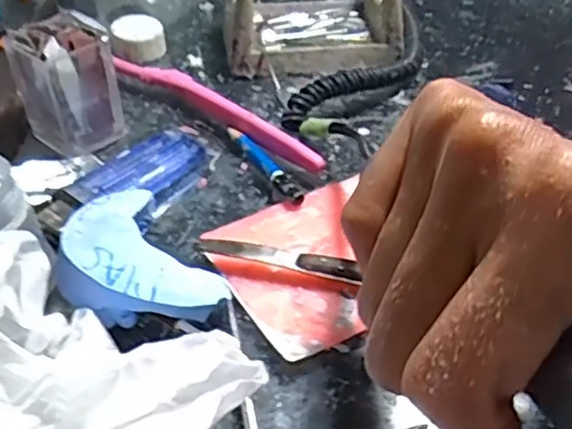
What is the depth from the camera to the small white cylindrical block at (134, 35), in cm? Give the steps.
Opposite edges: (111, 38), (165, 38)
Physical size parallel to the image plane ≈ 3.1 cm
Size in the image = 165 - 111 = 54 px
Focal length ≈ 650 px
Distance = focal length × physical size / size in the image = 650 × 3.1 / 54 = 37.3 cm
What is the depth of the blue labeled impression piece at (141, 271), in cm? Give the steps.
Opposite edges: (54, 282), (226, 282)
Physical size parallel to the image plane ≈ 6.4 cm
Size in the image = 226 - 54 = 172 px
Distance = focal length × physical size / size in the image = 650 × 6.4 / 172 = 24.2 cm
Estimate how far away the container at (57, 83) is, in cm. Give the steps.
Opposite edges: (48, 17), (91, 152)
Physical size parallel to the image plane ≈ 6.5 cm
Size in the image = √((91 - 48)² + (152 - 17)²) = 142 px
Distance = focal length × physical size / size in the image = 650 × 6.5 / 142 = 29.8 cm
